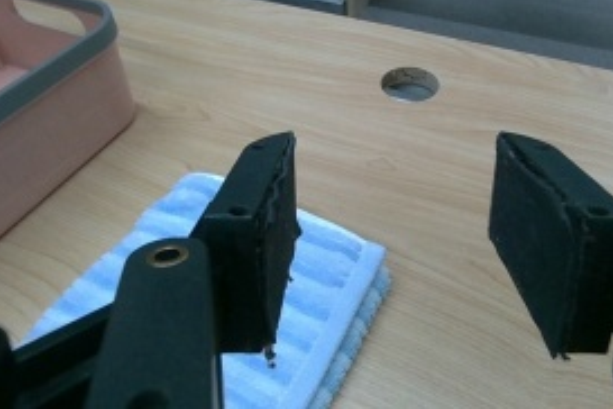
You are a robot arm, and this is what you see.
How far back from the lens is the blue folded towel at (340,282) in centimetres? The blue folded towel at (340,282) sits about 25.9 centimetres away.
